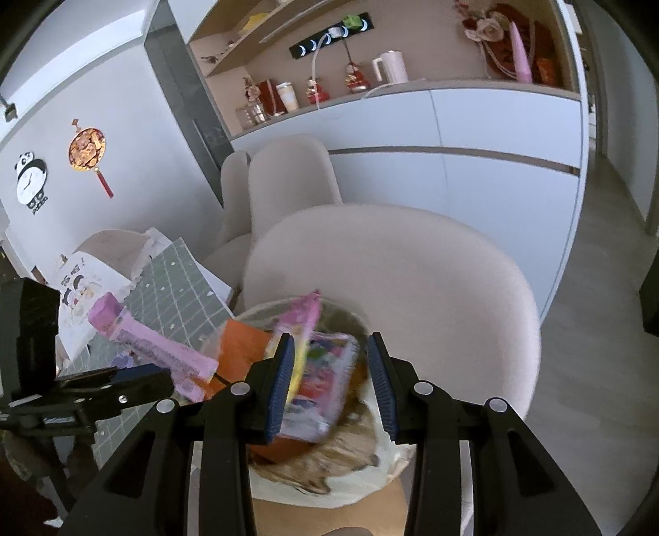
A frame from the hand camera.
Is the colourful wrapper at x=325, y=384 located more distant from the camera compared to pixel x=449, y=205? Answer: No.
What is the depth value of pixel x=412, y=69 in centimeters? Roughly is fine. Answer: 69cm.
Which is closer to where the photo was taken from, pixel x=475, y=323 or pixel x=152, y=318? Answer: Pixel x=475, y=323.
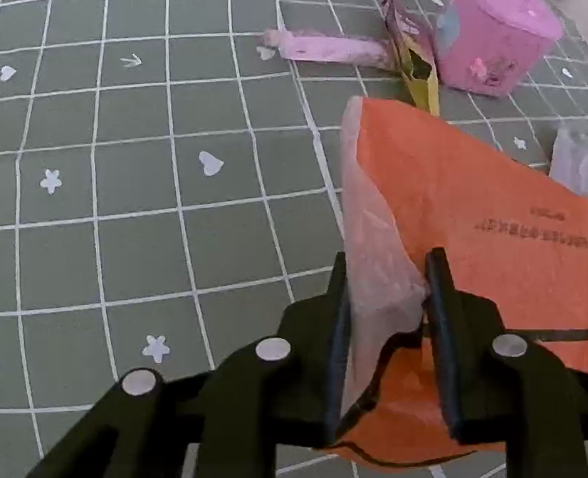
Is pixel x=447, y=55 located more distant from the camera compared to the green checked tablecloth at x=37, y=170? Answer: Yes.
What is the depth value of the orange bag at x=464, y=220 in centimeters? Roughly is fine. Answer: 12cm.
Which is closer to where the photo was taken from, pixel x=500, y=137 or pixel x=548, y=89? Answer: Pixel x=500, y=137.
